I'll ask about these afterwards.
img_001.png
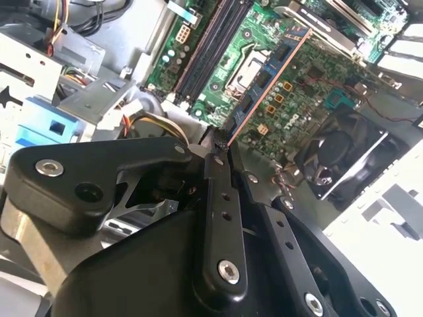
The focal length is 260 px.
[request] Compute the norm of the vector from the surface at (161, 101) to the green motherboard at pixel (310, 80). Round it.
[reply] 20 cm
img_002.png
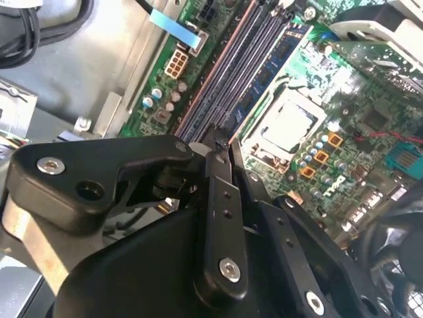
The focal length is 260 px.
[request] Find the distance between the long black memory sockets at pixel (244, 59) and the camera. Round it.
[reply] 19 cm
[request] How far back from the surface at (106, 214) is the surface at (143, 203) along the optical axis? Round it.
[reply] 3 cm
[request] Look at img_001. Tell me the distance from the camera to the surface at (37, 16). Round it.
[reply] 29 cm
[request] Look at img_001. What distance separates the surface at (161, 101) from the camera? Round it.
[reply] 36 cm
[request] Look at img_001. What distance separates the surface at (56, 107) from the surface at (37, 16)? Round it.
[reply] 16 cm
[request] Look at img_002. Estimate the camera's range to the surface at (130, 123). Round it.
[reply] 21 cm
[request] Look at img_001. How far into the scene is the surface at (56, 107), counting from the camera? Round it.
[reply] 21 cm
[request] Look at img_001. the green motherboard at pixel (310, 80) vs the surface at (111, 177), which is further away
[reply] the green motherboard at pixel (310, 80)
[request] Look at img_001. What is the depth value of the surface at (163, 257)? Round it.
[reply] 7 cm
